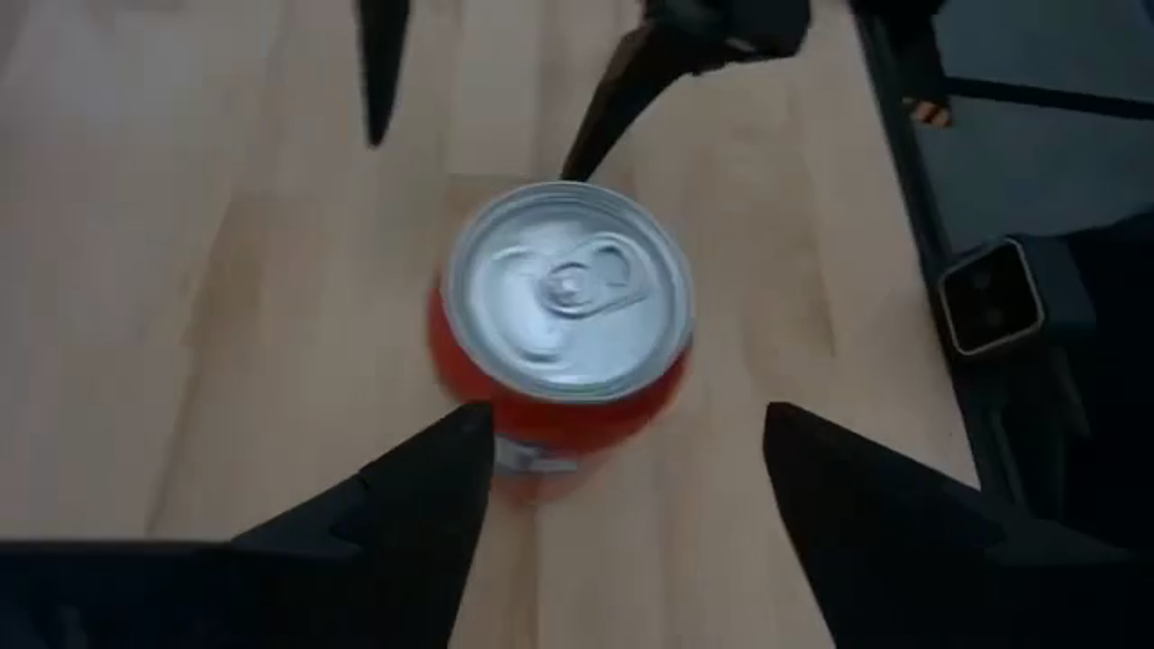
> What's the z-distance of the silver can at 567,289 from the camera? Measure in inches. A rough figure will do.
I'd estimate 5 inches.
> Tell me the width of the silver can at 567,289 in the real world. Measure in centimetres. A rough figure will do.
Around 6 centimetres across.
